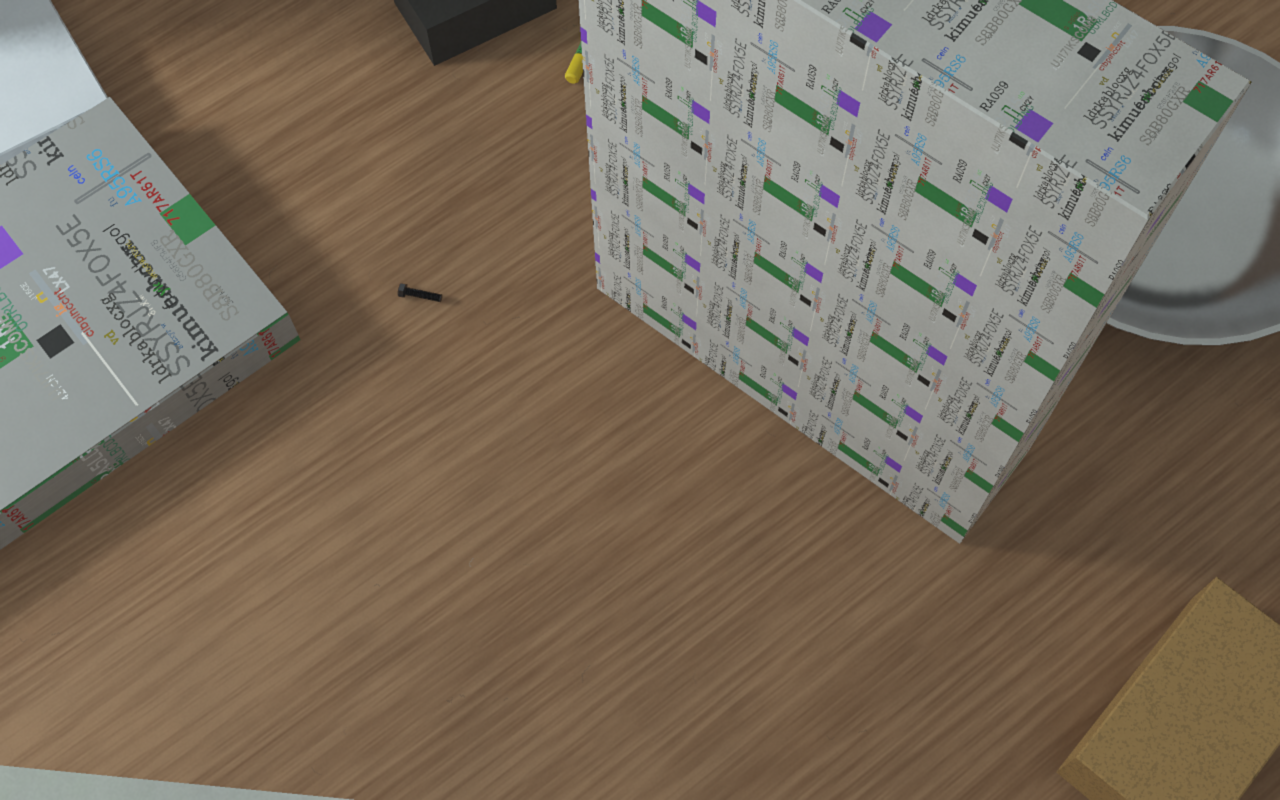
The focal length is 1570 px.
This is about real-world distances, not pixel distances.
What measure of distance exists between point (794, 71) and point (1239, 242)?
34.5 cm

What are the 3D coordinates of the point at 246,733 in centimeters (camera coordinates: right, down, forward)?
(-16.3, 13.8, 64.9)

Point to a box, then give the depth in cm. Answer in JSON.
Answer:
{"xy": [891, 207], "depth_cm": 50.5}

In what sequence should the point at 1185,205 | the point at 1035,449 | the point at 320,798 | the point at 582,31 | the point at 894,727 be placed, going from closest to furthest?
the point at 320,798 < the point at 582,31 < the point at 894,727 < the point at 1035,449 < the point at 1185,205

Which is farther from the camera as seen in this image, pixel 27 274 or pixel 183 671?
pixel 27 274

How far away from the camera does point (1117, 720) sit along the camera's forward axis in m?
0.62

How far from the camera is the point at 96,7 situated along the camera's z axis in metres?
0.80

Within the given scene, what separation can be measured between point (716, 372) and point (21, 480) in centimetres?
30.5

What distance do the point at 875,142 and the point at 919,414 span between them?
0.16m

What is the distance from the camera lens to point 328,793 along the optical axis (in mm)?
639

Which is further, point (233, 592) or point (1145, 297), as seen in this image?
point (1145, 297)

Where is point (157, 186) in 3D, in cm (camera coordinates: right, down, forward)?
(-22.2, -9.8, 72.2)

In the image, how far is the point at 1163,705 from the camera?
2.028 feet

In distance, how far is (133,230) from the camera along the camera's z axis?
2.340ft

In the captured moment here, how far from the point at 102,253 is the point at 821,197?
353 millimetres

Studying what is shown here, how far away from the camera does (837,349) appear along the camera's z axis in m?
0.61

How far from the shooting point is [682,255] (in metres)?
0.64

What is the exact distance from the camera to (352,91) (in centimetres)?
77.5
